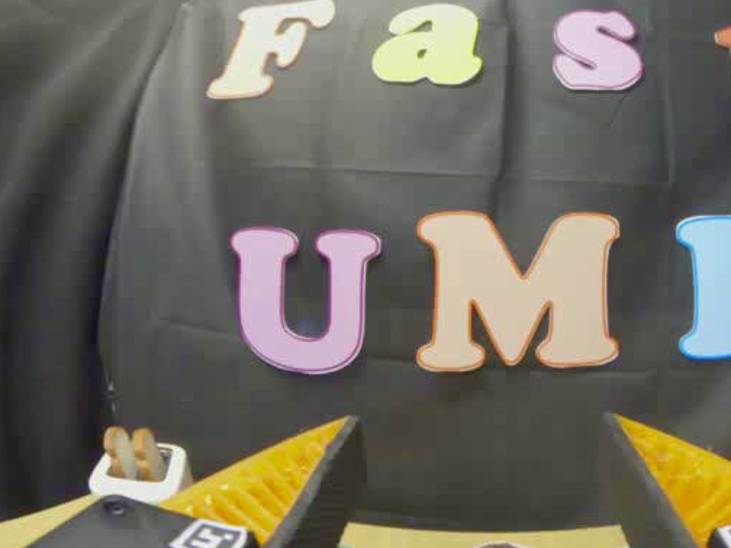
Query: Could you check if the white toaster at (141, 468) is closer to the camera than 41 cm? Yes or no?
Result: no
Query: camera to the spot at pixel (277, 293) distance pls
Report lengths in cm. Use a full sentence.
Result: The spot at pixel (277, 293) is at a depth of 86.5 cm.
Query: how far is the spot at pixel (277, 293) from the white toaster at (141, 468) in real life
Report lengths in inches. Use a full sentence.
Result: As the crow flies, the white toaster at (141, 468) to the spot at pixel (277, 293) is 17.3 in.
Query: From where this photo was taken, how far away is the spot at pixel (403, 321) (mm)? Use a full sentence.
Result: Relative to the camera, the spot at pixel (403, 321) sits at a depth of 805 mm.
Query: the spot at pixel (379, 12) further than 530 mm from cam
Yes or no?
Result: yes
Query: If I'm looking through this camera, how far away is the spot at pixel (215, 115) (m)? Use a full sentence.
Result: The distance between the lens and the spot at pixel (215, 115) is 0.952 m.
